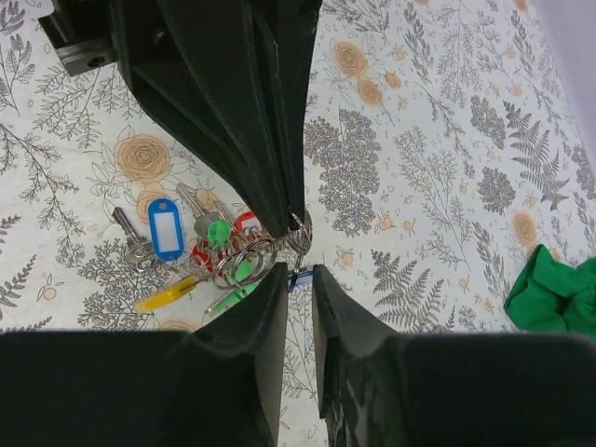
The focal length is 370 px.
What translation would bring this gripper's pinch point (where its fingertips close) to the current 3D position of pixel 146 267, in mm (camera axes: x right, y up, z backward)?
(-113, -11, -119)

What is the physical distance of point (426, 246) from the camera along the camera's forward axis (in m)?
0.373

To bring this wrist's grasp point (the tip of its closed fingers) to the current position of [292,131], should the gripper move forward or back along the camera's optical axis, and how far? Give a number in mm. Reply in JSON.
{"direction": "back", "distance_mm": 30}

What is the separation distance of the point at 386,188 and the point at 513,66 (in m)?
0.303

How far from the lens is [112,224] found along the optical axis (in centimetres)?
26.5

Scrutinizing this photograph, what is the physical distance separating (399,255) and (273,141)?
0.266m

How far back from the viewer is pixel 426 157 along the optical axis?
1.305ft

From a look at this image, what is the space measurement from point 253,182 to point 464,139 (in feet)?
1.228

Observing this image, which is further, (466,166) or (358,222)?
(466,166)

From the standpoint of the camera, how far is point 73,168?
0.262 meters

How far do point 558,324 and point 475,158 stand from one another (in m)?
0.206

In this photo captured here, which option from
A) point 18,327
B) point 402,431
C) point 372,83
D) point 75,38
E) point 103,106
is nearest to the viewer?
point 402,431

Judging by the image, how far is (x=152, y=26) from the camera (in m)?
0.102

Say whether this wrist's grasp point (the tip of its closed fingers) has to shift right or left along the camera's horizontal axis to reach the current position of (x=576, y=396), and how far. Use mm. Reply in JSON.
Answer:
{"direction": "right", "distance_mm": 24}

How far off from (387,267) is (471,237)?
0.393 feet

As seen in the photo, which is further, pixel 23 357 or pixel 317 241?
pixel 317 241

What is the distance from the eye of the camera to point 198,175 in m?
0.297

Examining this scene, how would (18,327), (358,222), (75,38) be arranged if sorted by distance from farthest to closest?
(358,222), (18,327), (75,38)

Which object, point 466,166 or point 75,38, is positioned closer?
point 75,38

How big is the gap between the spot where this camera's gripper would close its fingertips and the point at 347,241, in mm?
194

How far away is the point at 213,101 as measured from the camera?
98 millimetres

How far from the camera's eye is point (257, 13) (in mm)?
94

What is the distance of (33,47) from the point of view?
268mm

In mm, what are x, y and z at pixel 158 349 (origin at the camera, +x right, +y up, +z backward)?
(-13, -11, -33)

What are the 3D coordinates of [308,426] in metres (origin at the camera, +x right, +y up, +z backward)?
(0.006, -0.160, -0.291)

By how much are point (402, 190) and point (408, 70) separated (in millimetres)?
147

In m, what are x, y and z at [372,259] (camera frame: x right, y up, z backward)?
(0.068, -0.030, -0.345)
